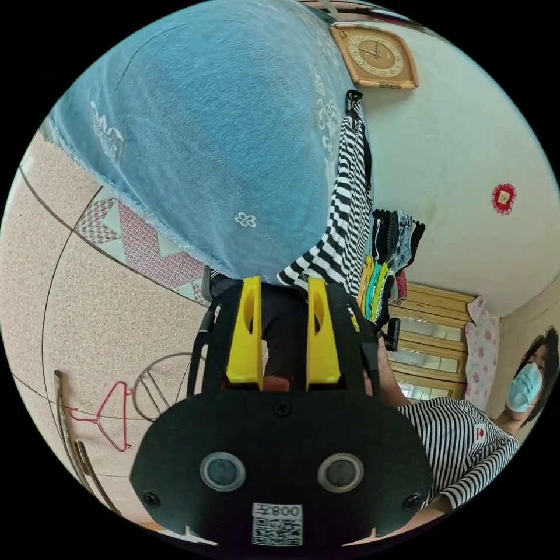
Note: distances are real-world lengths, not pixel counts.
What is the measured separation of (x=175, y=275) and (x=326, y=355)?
2.375 feet

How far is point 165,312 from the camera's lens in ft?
1.948

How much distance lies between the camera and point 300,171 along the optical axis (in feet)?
0.460

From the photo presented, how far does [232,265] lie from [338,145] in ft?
1.135

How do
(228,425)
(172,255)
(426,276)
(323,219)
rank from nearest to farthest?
(228,425), (323,219), (172,255), (426,276)

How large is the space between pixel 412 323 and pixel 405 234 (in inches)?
56.63

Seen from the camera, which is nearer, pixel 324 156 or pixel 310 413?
pixel 310 413

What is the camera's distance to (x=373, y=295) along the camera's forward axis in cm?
88.2

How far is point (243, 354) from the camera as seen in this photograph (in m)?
0.069

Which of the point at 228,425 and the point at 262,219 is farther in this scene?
the point at 262,219

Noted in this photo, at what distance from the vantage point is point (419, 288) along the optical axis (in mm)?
1842

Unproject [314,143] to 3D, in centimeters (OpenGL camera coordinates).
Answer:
(3.5, 16.1, -14.3)

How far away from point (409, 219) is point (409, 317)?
1378 mm

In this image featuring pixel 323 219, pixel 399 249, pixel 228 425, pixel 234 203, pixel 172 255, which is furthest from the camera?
pixel 399 249

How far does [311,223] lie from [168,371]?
0.914 m

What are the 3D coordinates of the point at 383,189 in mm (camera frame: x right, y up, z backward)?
(786, 747, -1012)

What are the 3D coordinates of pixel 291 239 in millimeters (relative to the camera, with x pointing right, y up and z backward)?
(10, 56, -198)

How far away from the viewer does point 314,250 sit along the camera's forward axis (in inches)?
8.84

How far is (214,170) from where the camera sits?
11.5 centimetres

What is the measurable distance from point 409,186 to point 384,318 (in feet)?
3.297

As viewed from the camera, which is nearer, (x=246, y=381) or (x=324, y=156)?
(x=246, y=381)

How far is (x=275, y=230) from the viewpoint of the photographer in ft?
0.604

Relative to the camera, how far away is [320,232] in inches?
8.23
